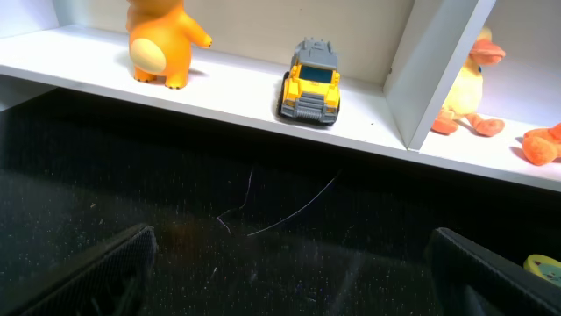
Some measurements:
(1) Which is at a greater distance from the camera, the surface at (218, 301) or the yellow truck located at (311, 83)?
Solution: the yellow truck located at (311, 83)
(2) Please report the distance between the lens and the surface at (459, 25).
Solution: 23.3 centimeters
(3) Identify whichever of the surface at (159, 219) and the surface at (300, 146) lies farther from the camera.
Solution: the surface at (300, 146)
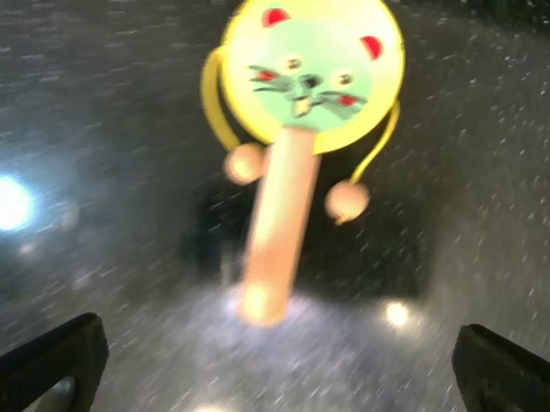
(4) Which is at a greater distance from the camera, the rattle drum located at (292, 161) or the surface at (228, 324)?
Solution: the surface at (228, 324)
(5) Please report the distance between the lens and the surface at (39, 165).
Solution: 12.7 centimeters
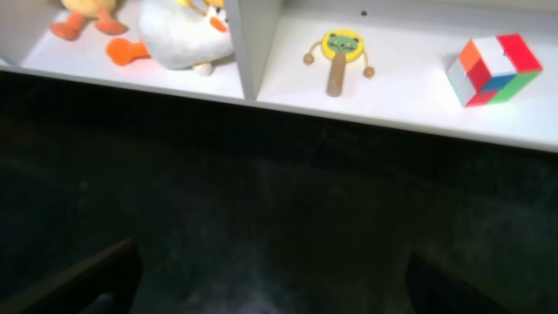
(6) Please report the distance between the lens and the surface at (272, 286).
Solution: 32.5 centimeters
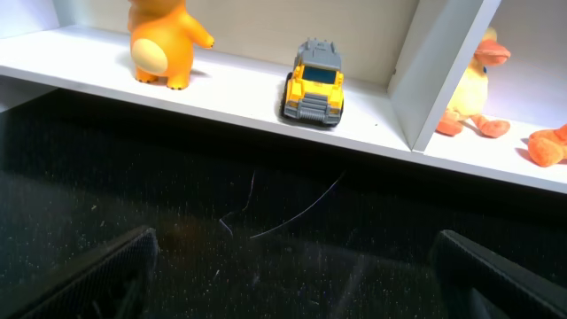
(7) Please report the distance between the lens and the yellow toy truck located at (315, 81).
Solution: 28.3 centimeters
